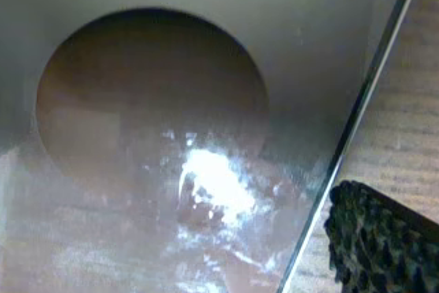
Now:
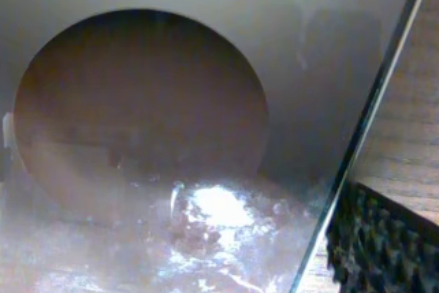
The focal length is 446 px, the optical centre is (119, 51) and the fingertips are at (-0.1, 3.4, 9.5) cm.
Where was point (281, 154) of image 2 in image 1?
[280, 141]
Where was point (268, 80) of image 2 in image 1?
[270, 72]
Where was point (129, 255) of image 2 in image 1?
[139, 231]
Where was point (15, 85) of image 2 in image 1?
[37, 76]
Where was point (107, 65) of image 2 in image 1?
[121, 57]
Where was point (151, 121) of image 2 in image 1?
[160, 108]
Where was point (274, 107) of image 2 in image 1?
[273, 97]
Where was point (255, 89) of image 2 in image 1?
[256, 82]
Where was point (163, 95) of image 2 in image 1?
[173, 85]
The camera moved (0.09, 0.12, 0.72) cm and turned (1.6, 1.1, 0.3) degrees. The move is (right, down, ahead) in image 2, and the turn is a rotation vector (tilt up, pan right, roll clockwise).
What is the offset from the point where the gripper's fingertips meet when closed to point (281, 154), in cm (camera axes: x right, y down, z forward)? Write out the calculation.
Match in image 1: (280, 141)
Lens distortion: small
Without the rotation = (280, 141) rotated by (-1.6, -1.1, -0.3) degrees = (272, 153)
Shift in x = 272 − 281 = -9 px, too small to triangulate
Depth ≈ 8.6 cm
Right of the camera = (x − centre x) × depth / focal length = (281 − 119) × 8.6 / 446 = 3.1 cm
Down from the camera = (y − centre y) × depth / focal length = (154 − 51) × 8.6 / 446 = 2.0 cm
From the fingertips = (right, down, depth) − fingertips = (3.1, 2.0, 8.6) − (-0.1, 3.4, 9.5) = (3.2, -1.4, -0.9) cm
Between the fingers? maybe
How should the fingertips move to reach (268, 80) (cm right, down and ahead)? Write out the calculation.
Match in image 1: (270, 72)
Lens distortion: small
Without the rotation = (270, 72) rotated by (-1.6, -1.1, -0.3) degrees = (261, 84)
Shift in x = 261 − 268 = -7 px, too small to triangulate
Depth ≈ 8.0 cm
Right of the camera = (x − centre x) × depth / focal length = (268 − 119) × 8.0 / 446 = 2.7 cm
Down from the camera = (y − centre y) × depth / focal length = (80 − 51) × 8.0 / 446 = 0.5 cm
From the fingertips = (right, down, depth) − fingertips = (2.7, 0.5, 8.0) − (-0.1, 3.4, 9.5) = (2.8, -2.9, -1.5) cm
Between the fingers? no
